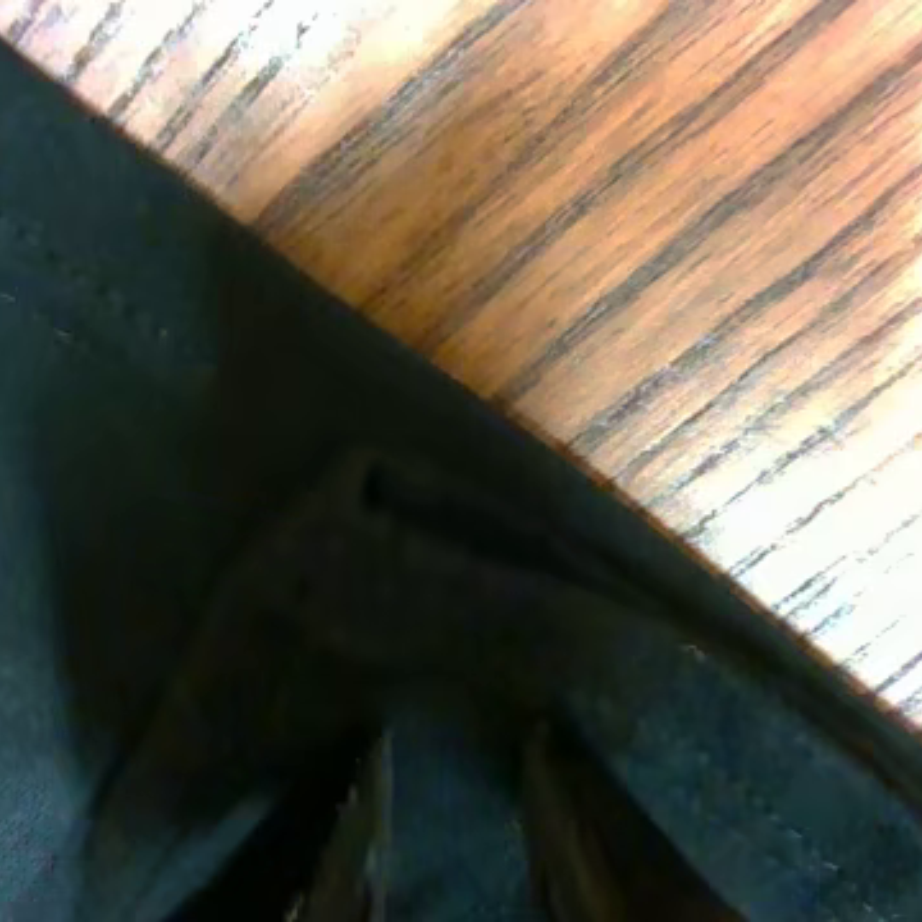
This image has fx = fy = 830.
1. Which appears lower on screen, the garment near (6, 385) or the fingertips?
the fingertips
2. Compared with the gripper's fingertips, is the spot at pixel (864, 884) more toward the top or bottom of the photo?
bottom
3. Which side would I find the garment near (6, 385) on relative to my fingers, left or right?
left
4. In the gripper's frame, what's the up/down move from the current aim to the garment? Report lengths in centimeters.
up: 4.5
